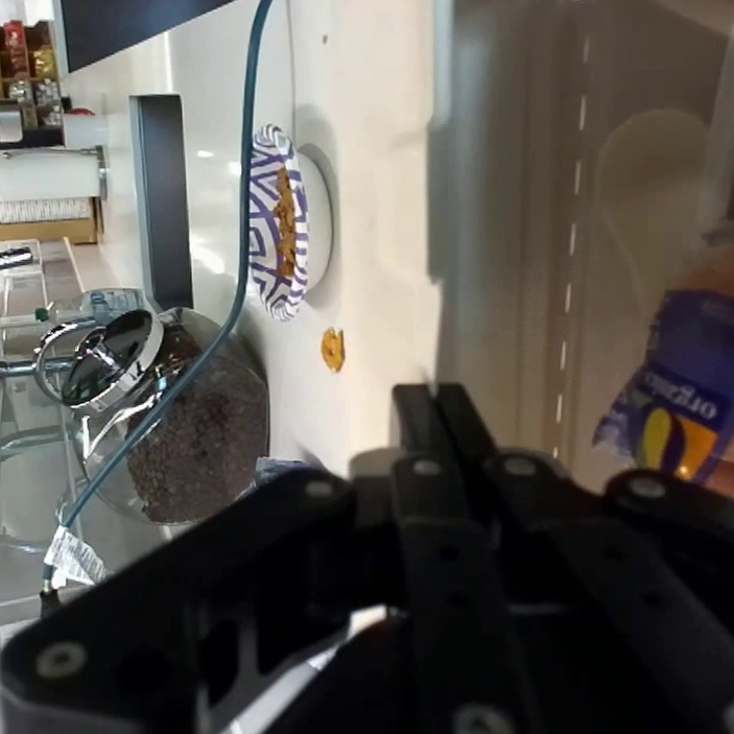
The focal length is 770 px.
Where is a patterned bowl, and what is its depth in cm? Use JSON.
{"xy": [283, 299], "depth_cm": 61.6}
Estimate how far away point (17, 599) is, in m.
0.846
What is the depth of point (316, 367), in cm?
64.4
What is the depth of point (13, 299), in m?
2.163
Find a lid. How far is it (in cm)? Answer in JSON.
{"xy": [116, 351], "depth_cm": 78.6}
